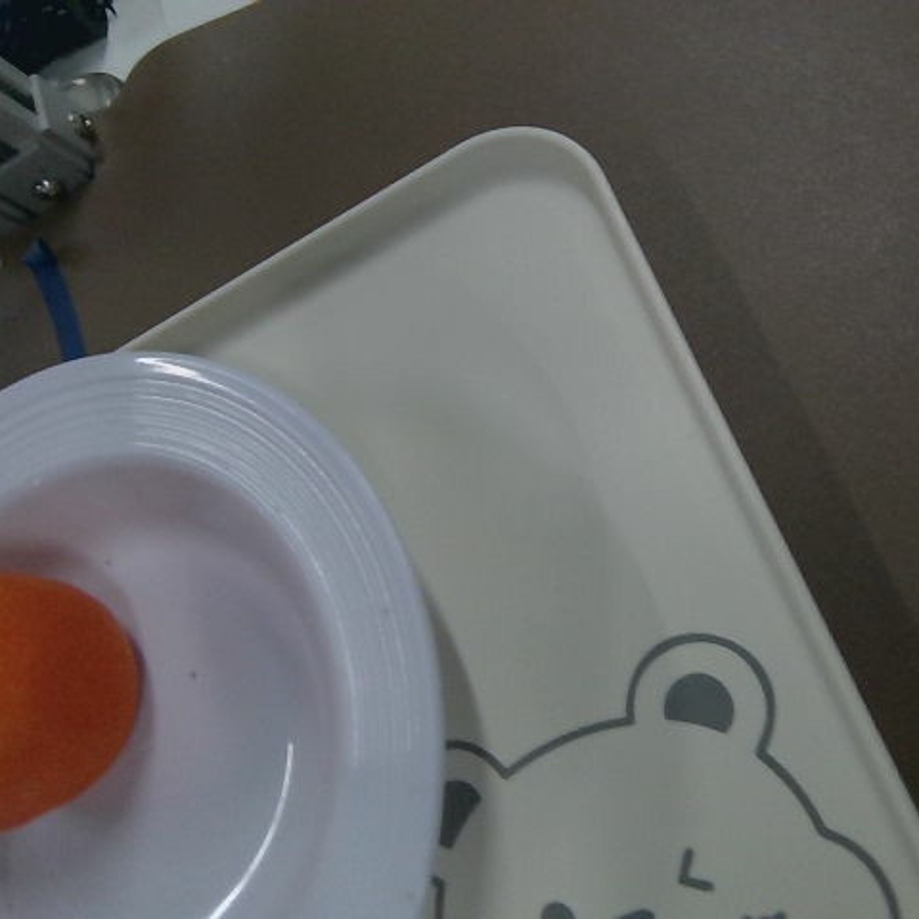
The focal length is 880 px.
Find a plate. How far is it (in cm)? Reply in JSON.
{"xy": [244, 747], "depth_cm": 25.0}
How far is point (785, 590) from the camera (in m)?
0.214
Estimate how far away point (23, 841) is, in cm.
25.8
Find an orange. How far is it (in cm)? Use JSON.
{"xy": [52, 669], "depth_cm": 23.4}
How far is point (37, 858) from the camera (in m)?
0.256
